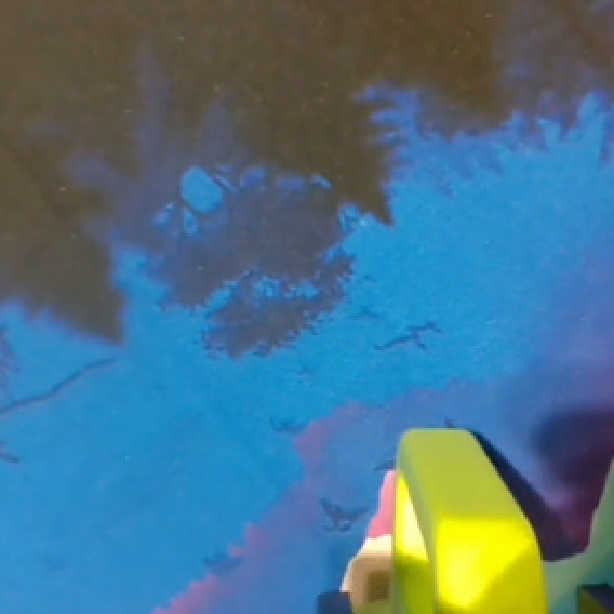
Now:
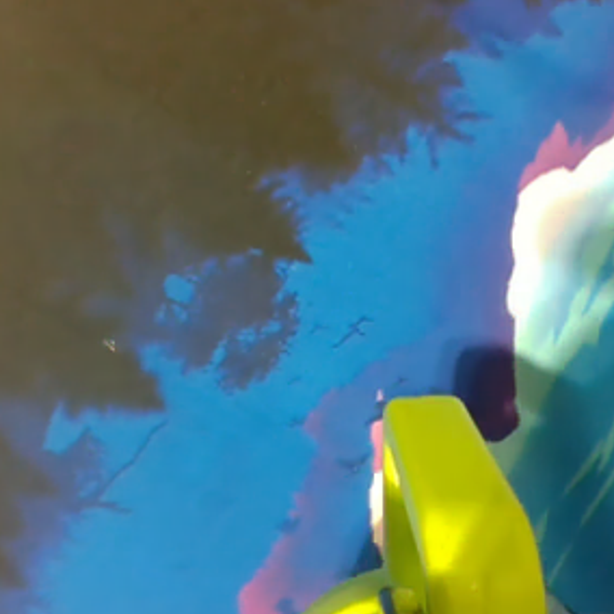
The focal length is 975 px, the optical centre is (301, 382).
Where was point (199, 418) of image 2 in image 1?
[160, 372]
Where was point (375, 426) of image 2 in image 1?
[388, 476]
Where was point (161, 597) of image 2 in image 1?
[9, 596]
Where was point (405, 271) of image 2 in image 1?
[511, 282]
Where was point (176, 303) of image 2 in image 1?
[189, 208]
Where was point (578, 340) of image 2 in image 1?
out of view
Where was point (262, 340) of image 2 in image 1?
[285, 301]
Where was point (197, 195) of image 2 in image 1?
[274, 76]
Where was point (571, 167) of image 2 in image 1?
out of view
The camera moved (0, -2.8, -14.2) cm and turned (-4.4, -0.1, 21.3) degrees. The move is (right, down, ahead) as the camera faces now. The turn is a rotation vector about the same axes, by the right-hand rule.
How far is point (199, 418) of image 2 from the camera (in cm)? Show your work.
In image 1: (160, 372)
Lens distortion: small
With the camera's turn undone = (160, 372) rotated by (4.4, 0.1, -21.3) degrees = (154, 350)
Disparity in y = 350 − 418 = -68 px
Pixels from centre = 350 − 382 = -32 px
Depth = (focal length × move down − pixels from centre × move ahead) ÷ disparity = (975 × (-2.8) − (-32) × (-14.2)) ÷ (-68) = (-2730 − 454.4) ÷ (-68) = -3184.4 ÷ (-68) = 46.8 cm
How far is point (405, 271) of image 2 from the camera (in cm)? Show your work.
In image 1: (511, 282)
Lens distortion: small
With the camera's turn undone = (511, 282) rotated by (4.4, 0.1, -21.3) degrees = (450, 136)
Disparity in y = 136 − 271 = -135 px
Pixels from centre = 136 − 382 = -246 px
Depth = (focal length × move down − pixels from centre × move ahead) ÷ disparity = (975 × (-2.8) − (-246) × (-14.2)) ÷ (-135) = (-2730 − 3493.2) ÷ (-135) = -6223.2 ÷ (-135) = 46.1 cm
